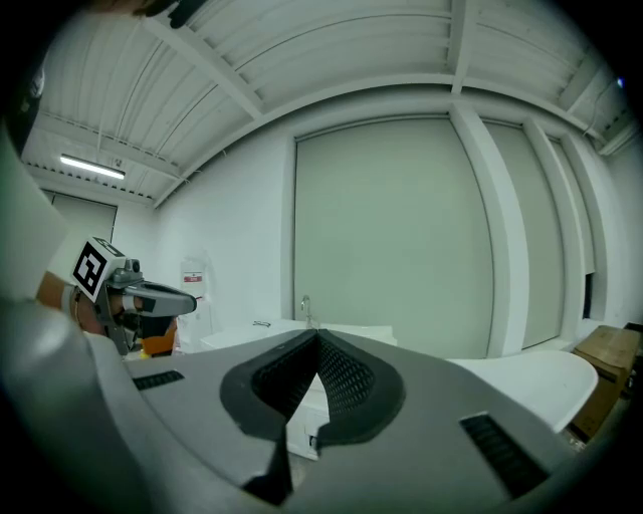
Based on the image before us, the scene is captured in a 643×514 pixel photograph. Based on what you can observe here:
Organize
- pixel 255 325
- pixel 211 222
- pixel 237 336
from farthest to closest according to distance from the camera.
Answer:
pixel 211 222 > pixel 255 325 > pixel 237 336

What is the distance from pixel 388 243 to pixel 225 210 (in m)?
1.623

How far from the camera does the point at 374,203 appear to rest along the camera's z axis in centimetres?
108.1

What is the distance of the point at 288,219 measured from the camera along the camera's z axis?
1250mm

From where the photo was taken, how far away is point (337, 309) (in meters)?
1.098

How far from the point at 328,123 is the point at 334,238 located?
1.153 meters

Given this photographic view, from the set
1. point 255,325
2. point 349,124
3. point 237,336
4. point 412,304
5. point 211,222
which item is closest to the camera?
point 237,336

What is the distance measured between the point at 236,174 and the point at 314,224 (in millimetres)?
1137

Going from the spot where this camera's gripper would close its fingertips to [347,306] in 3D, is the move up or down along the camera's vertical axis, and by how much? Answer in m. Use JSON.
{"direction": "down", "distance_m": 0.324}

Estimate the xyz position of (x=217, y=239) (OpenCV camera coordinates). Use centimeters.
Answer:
(-112.7, -17.7, 145.9)

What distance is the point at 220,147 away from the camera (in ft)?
4.750

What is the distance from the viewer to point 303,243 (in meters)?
1.249

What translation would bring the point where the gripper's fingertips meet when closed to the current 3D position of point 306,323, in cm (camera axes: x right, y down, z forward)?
(-8.6, 39.1, 82.8)

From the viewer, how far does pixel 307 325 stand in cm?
92.4

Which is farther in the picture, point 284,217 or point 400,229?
point 284,217

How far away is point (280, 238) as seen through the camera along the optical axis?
114.7 cm

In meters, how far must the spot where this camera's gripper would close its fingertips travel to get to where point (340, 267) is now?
1.029

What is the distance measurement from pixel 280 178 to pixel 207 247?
118.0 centimetres

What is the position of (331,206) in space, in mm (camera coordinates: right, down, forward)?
(80, -403, 1197)

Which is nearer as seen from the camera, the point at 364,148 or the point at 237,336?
the point at 237,336

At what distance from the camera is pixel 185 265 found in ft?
4.219

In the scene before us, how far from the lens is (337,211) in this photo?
1.175 m

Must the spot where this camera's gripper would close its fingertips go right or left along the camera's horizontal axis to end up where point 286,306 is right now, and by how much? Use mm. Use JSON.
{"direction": "left", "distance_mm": 266}

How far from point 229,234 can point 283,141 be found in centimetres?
107.2

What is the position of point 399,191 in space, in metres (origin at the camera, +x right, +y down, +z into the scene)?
(0.591, -0.488, 1.023)

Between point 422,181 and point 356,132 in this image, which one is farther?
point 356,132

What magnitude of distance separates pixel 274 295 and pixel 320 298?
359 mm
